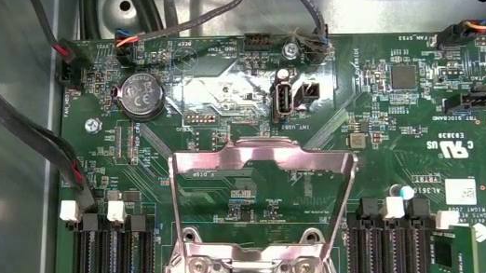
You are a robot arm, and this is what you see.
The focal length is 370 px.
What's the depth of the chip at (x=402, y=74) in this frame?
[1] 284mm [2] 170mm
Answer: 2
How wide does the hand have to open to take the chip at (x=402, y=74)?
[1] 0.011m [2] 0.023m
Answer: 1
